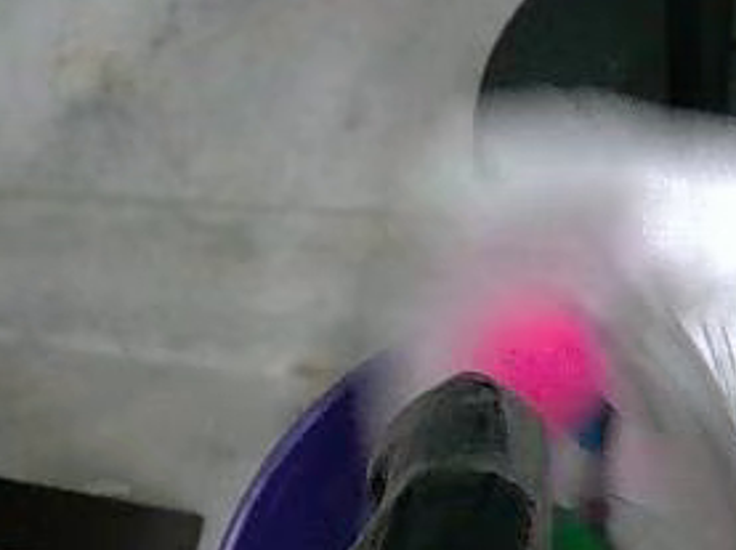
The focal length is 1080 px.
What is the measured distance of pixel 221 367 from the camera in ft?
2.392

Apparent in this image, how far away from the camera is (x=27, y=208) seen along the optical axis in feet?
2.619

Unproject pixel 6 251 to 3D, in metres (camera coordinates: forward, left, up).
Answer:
(0.793, 0.245, 0.014)

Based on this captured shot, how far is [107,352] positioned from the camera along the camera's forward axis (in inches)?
29.64

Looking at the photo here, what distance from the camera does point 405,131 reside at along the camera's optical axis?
0.736m

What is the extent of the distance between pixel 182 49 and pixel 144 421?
0.264m

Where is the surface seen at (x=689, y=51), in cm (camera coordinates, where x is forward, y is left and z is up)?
(56.3, -17.2, 12.0)

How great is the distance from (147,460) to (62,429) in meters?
0.064

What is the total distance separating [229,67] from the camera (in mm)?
786

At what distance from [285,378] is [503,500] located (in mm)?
649

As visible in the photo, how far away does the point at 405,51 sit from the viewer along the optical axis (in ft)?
2.466

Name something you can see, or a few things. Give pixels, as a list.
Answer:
- clear plastic wrapper (639, 322)

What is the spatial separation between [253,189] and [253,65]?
0.300 ft

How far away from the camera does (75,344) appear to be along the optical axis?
0.760 metres

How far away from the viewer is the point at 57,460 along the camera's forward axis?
29.11 inches
